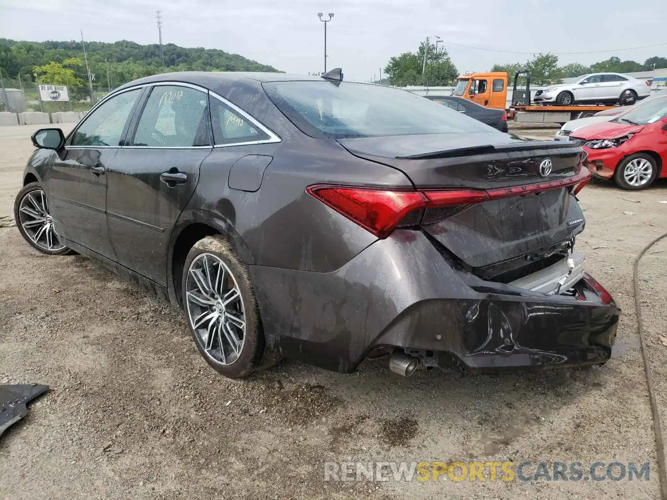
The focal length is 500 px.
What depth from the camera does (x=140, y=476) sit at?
6.49 ft

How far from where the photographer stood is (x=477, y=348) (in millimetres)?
1933

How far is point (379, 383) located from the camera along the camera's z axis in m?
2.63

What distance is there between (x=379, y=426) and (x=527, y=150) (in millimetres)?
1401

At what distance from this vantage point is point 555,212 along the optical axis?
240cm

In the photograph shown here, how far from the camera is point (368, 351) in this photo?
75.8 inches

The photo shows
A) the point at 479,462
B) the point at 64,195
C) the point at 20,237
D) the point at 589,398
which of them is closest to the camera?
the point at 479,462

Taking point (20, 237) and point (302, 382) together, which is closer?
point (302, 382)

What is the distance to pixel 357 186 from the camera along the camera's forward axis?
1.89 m

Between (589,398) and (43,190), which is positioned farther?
(43,190)

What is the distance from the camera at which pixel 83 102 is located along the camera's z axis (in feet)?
128

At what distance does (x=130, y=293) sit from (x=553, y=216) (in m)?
3.05

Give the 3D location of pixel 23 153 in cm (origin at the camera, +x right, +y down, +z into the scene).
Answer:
(-846, -265, 1359)

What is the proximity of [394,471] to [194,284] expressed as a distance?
145 centimetres

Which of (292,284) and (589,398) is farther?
(589,398)

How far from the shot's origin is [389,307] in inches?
71.9

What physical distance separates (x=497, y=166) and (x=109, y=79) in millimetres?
51384

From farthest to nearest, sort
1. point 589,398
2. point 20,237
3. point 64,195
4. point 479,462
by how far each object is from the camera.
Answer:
point 20,237 → point 64,195 → point 589,398 → point 479,462

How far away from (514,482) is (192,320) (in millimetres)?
1812

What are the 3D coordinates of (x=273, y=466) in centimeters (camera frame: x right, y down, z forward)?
(-25, 89, 204)

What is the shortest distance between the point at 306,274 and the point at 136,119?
1.90m

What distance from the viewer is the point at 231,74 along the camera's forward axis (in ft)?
9.25

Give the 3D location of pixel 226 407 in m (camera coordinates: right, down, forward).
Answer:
(-0.52, 0.77, 2.43)
